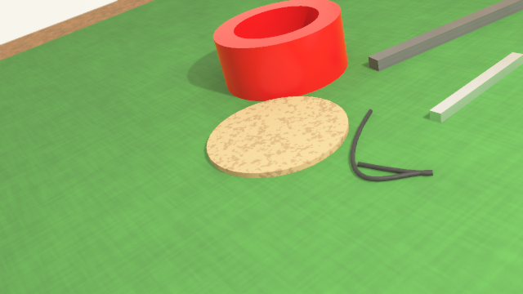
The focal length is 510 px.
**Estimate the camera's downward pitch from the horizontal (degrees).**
31

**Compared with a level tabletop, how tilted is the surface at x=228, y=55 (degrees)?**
90

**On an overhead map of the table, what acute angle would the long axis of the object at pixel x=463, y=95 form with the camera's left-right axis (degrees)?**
38

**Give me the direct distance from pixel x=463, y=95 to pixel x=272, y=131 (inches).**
5.3

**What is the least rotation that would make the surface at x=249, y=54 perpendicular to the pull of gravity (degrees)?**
90

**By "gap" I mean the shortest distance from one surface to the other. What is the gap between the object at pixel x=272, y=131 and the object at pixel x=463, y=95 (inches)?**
2.2

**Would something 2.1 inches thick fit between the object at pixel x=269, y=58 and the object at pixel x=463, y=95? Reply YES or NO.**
YES

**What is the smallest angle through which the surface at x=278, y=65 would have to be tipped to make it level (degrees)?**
90

